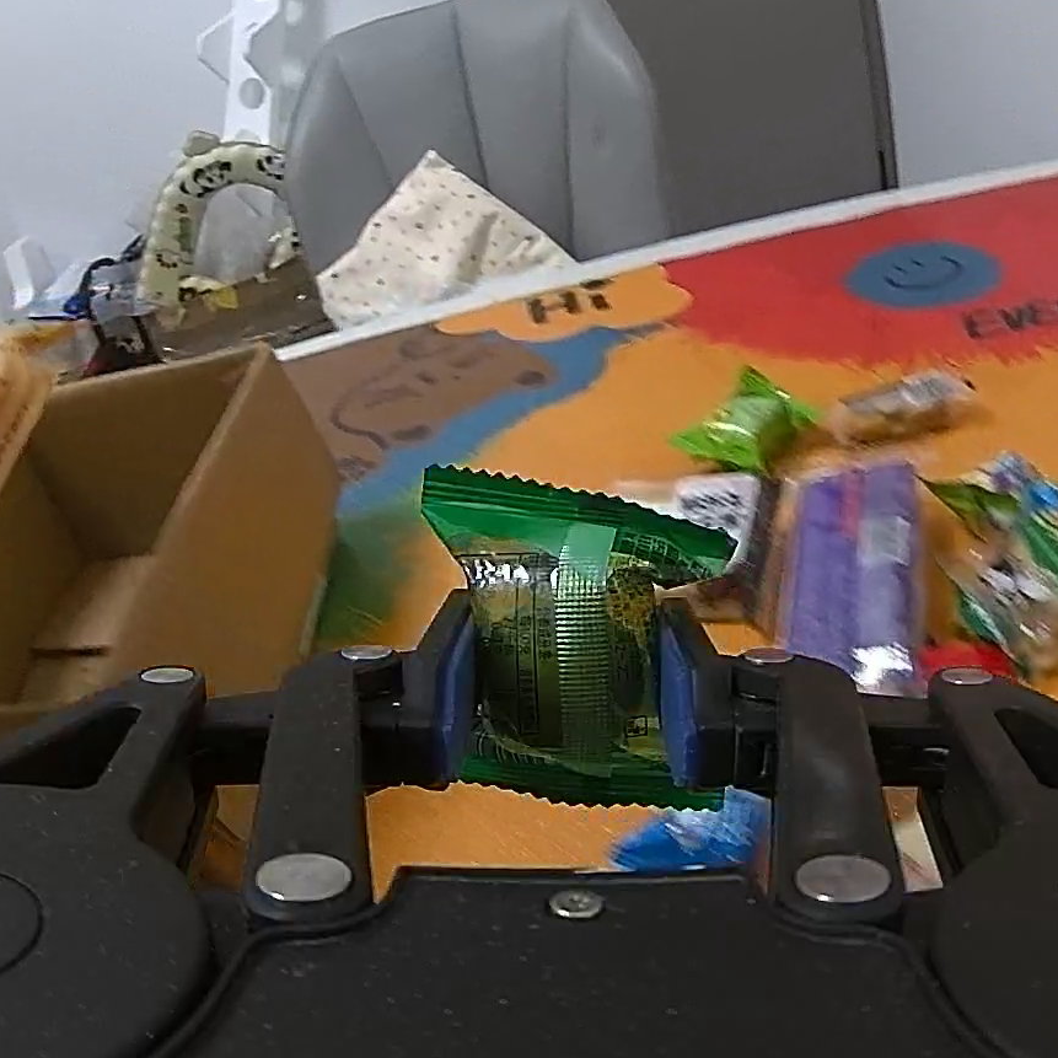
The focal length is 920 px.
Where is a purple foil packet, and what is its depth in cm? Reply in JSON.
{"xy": [853, 606], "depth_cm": 27.4}
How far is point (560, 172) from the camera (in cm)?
111.3
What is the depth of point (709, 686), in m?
0.098
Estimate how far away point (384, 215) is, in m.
1.089
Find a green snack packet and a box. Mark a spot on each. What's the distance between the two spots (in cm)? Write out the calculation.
Green snack packet: at (757, 423), depth ~ 37.6 cm
Box: at (89, 573), depth ~ 41.9 cm
Offset in the image plane ~ 33.3 cm
Depth offset = 41.9 - 37.6 = 4.3 cm
Straight-line distance = sqrt(offset in the image plane**2 + depth offset**2) = sqrt(33.3**2 + 4.3**2) = 33.6 cm
